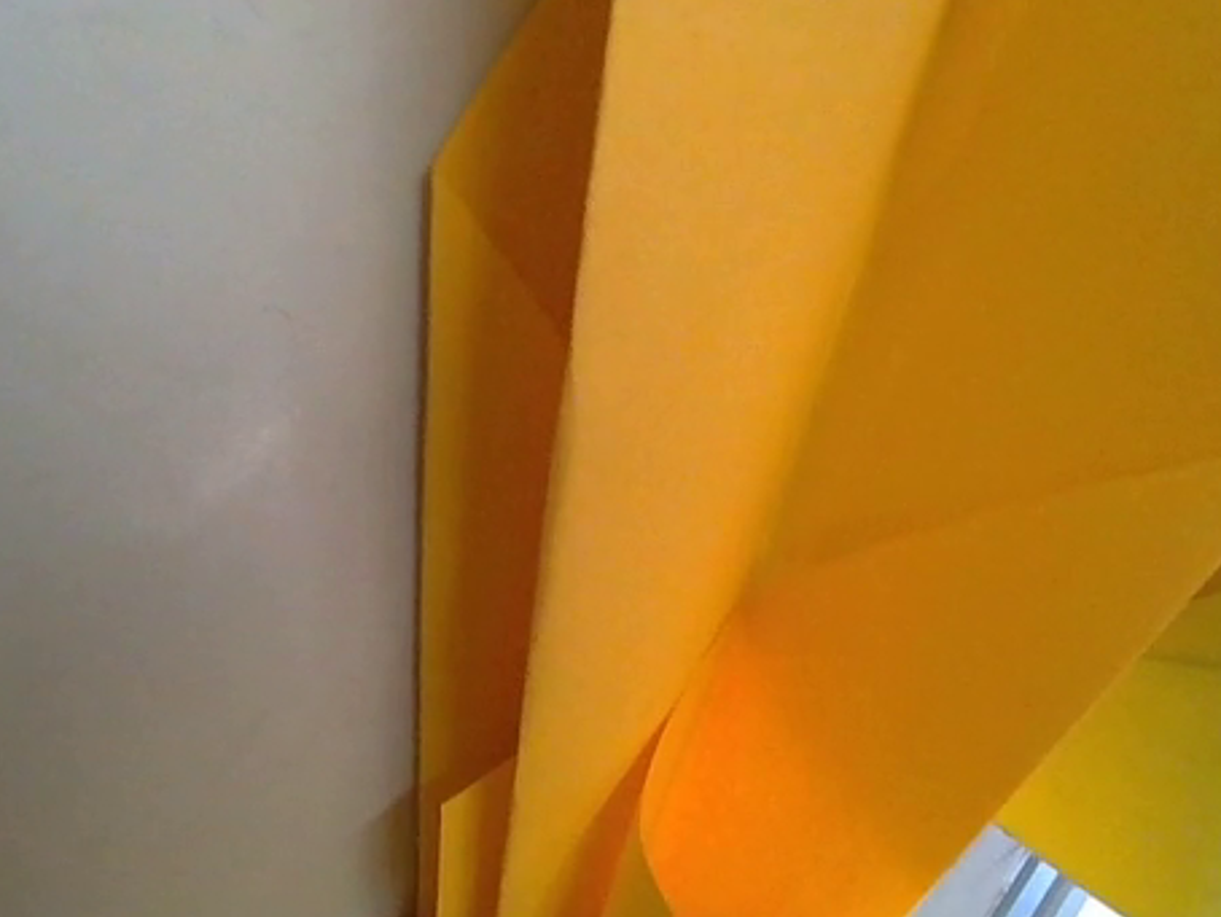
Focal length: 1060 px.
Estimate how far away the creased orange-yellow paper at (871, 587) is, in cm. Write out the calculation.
Real span ≈ 5.6 cm
Edges: (423, 587), (1195, 587)
Span in pixels = 1195 - 423 = 772 px
Depth = focal length × real span / span in pixels = 1060 × 5.6 / 772 = 7.7 cm
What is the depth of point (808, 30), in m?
0.07
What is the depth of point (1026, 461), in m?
0.08
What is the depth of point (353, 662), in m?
0.08
